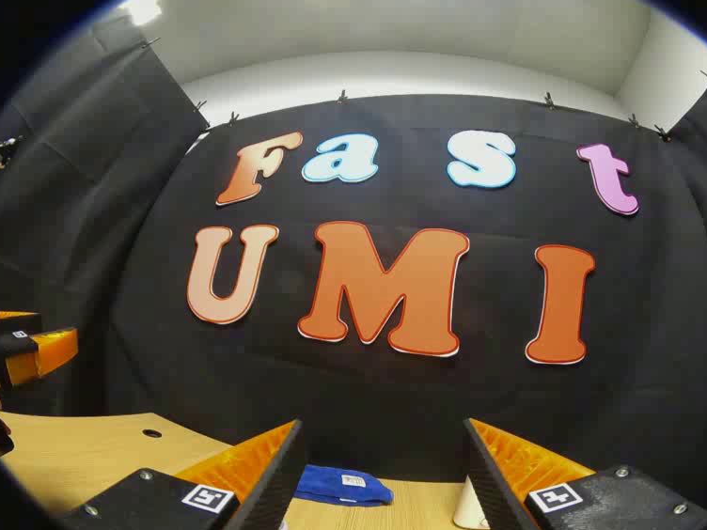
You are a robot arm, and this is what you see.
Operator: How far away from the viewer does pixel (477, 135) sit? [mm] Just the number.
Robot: 799
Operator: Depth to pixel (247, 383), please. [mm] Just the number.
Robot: 611
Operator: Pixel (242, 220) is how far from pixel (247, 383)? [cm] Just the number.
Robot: 49.7
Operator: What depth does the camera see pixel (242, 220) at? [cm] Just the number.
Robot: 81.3
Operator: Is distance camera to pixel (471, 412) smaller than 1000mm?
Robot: Yes.
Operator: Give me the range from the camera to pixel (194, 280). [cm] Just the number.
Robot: 75.2
